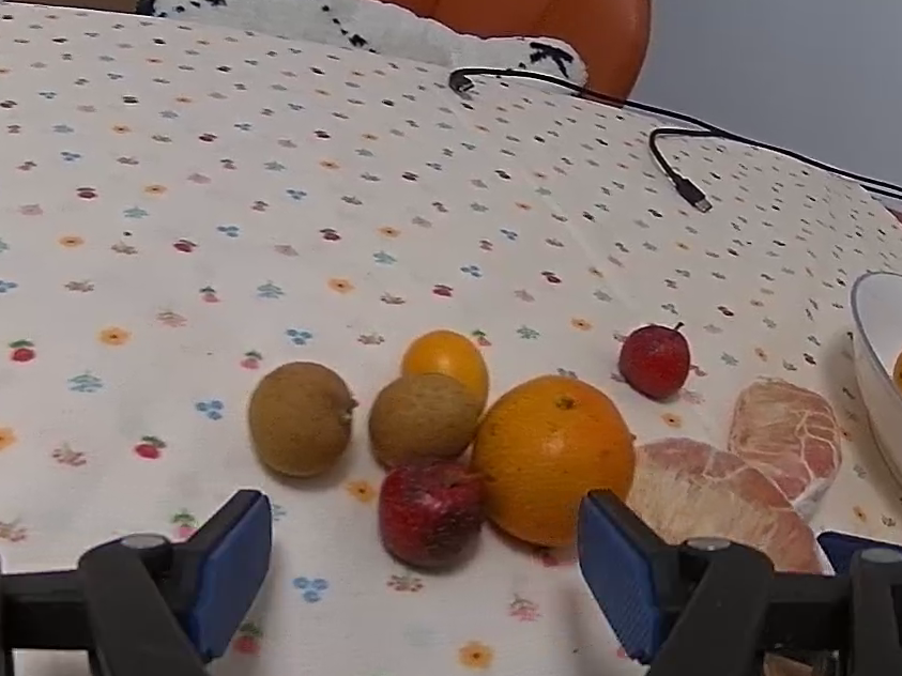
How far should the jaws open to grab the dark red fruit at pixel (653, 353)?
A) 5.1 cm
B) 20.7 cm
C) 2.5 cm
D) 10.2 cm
C) 2.5 cm
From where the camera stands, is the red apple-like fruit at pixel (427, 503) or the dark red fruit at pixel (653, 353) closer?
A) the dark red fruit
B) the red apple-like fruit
B) the red apple-like fruit
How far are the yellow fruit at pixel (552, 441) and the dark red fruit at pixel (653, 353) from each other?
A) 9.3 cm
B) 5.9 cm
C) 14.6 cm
A) 9.3 cm
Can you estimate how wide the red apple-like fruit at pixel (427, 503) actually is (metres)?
0.024 m
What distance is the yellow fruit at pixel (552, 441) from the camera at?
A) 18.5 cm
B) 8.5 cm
A) 18.5 cm
